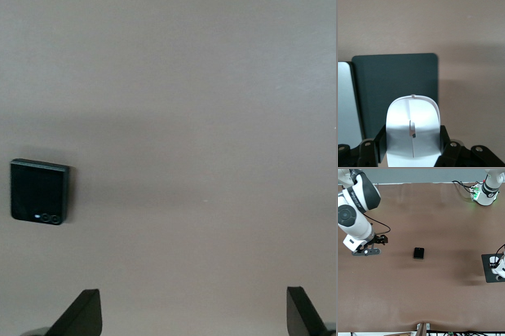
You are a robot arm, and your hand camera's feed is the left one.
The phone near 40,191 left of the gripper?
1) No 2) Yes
2
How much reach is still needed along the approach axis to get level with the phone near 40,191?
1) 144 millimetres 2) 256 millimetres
2
